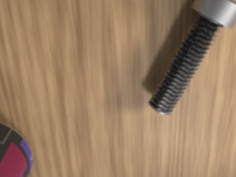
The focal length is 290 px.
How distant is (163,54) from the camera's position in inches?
8.80

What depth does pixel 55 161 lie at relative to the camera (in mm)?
260

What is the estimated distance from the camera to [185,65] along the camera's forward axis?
0.202 metres

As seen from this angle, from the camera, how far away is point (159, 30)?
0.711 feet

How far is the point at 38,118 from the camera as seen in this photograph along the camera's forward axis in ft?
0.797
